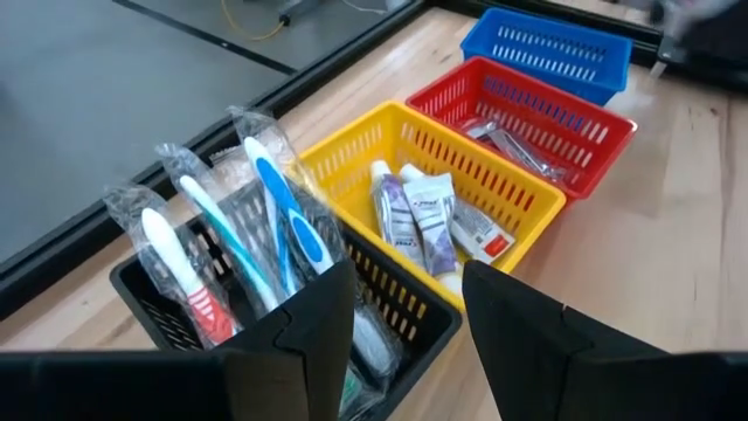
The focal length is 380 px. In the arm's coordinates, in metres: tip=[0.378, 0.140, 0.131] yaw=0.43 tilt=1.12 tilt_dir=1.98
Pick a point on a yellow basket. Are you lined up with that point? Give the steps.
Yellow basket: pixel (393, 135)
Where the gripper would land if it went straight down: (391, 387)
Gap right in the image ≈ 0.006 m
Gap up in the image ≈ 0.203 m
Image right, in the arm's axes = (cos(yaw), sin(yaw)) = (cos(0.43), sin(0.43)) = (0.909, 0.417)
Image up, in the arm's axes = (-sin(yaw), cos(yaw)) = (-0.417, 0.909)
Move = gap right × image right + gap up × image up = 0.006 × (0.909, 0.417) + 0.203 × (-0.417, 0.909) = (-0.079, 0.187) m
Goal = tip + move = (0.378, 0.140) + (-0.079, 0.187) = (0.299, 0.327) m
Distance to move = √((-0.079)² + 0.187²) = 0.203 m
Lined up (within 0.02 m)? 0.203 ≥ 0.02, so no
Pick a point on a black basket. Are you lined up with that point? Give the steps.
Black basket: pixel (424, 321)
Where the gripper would land if it went straight down: (391, 387)
Gap right in the image ≈ 0.020 m
Gap up in the image ≈ 0.039 m
Image right, in the arm's axes = (cos(yaw), sin(yaw)) = (cos(0.43), sin(0.43)) = (0.909, 0.417)
Image up, in the arm's axes = (-sin(yaw), cos(yaw)) = (-0.417, 0.909)
Move = gap right × image right + gap up × image up = 0.020 × (0.909, 0.417) + 0.039 × (-0.417, 0.909) = (0.002, 0.044) m
Goal = tip + move = (0.378, 0.140) + (0.002, 0.044) = (0.380, 0.184) m
Distance to move = √(0.002² + 0.044²) = 0.044 m
Lined up (within 0.02 m)? 0.044 ≥ 0.02, so no
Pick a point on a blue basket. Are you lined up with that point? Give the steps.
Blue basket: pixel (567, 54)
Where the gripper would land if it went straight down: (391, 387)
Gap right in the image ≈ 0.205 m
Gap up in the image ≈ 0.358 m
Image right, in the arm's axes = (cos(yaw), sin(yaw)) = (cos(0.43), sin(0.43)) = (0.909, 0.417)
Image up, in the arm's axes = (-sin(yaw), cos(yaw)) = (-0.417, 0.909)
Move = gap right × image right + gap up × image up = 0.205 × (0.909, 0.417) + 0.358 × (-0.417, 0.909) = (0.037, 0.411) m
Goal = tip + move = (0.378, 0.140) + (0.037, 0.411) = (0.415, 0.551) m
Distance to move = √(0.037² + 0.411²) = 0.413 m
Lined up (within 0.02 m)? 0.413 ≥ 0.02, so no
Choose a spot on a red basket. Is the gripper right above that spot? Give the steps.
Red basket: pixel (577, 133)
Where the gripper would land if it went straight down: (391, 387)
Gap right in the image ≈ 0.166 m
Gap up in the image ≈ 0.212 m
Image right, in the arm's axes = (cos(yaw), sin(yaw)) = (cos(0.43), sin(0.43)) = (0.909, 0.417)
Image up, in the arm's axes = (-sin(yaw), cos(yaw)) = (-0.417, 0.909)
Move = gap right × image right + gap up × image up = 0.166 × (0.909, 0.417) + 0.212 × (-0.417, 0.909) = (0.062, 0.262) m
Goal = tip + move = (0.378, 0.140) + (0.062, 0.262) = (0.440, 0.402) m
Distance to move = √(0.062² + 0.262²) = 0.269 m
Lined up (within 0.02 m)? 0.269 ≥ 0.02, so no
